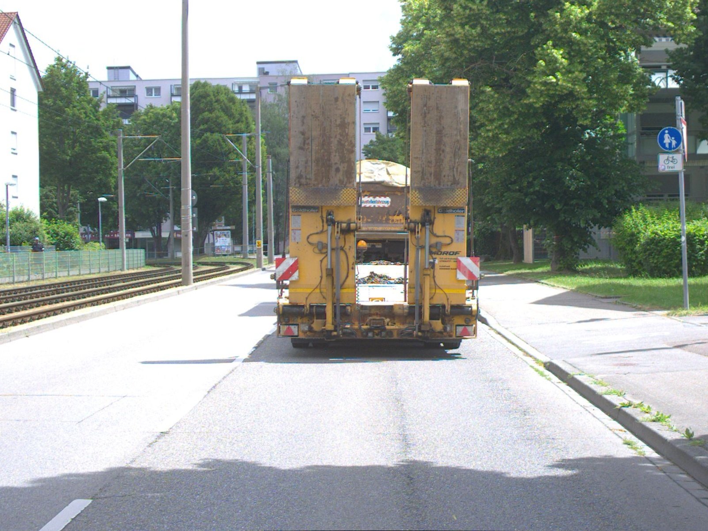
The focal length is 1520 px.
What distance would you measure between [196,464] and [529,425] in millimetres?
3394

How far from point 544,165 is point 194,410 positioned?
38.6m

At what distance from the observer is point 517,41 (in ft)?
180

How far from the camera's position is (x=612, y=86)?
1910 inches

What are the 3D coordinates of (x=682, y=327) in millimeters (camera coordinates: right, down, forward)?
(4999, 932, 23023)

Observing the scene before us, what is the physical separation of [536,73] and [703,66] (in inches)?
240

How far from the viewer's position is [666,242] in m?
43.6

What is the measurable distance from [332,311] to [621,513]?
34.0 ft

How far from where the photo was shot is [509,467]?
1025 cm

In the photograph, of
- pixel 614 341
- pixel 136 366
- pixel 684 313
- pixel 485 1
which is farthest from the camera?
pixel 485 1

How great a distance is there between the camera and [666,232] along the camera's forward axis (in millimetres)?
43801

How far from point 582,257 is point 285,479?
141ft

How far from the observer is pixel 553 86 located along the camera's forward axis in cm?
4680

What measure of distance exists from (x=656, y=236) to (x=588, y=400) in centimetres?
3040

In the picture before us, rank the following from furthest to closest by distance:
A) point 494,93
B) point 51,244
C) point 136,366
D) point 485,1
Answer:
1. point 51,244
2. point 494,93
3. point 485,1
4. point 136,366

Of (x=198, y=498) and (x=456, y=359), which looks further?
(x=456, y=359)

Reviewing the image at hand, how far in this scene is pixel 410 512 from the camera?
27.8 ft

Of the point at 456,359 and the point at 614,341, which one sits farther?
the point at 614,341

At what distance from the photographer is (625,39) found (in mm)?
52248

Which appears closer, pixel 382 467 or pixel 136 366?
pixel 382 467

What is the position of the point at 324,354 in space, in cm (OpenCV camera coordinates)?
(-38, 115, 1981)

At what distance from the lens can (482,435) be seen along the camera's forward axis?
38.5ft

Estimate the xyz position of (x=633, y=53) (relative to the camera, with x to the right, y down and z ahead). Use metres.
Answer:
(9.77, -7.34, 52.75)
